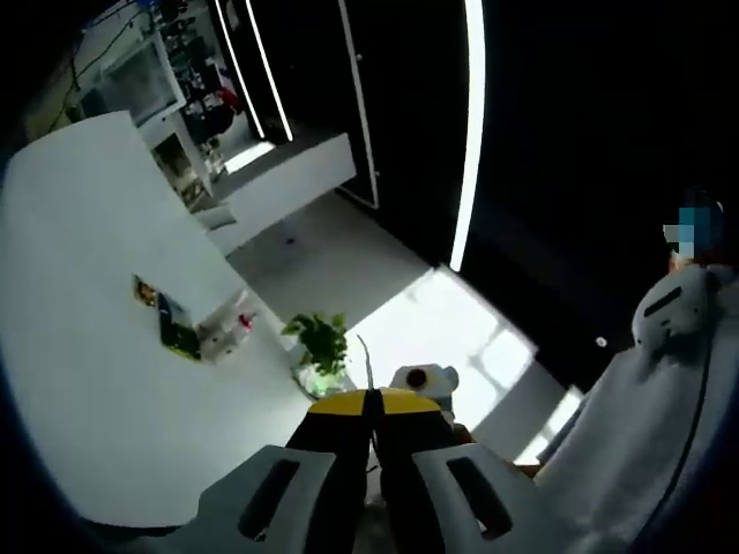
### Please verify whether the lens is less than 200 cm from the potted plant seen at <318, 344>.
yes

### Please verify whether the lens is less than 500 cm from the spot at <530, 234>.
yes

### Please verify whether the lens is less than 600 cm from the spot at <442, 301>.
yes

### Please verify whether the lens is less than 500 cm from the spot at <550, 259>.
yes

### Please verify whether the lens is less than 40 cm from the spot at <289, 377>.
no

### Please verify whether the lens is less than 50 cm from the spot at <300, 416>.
no

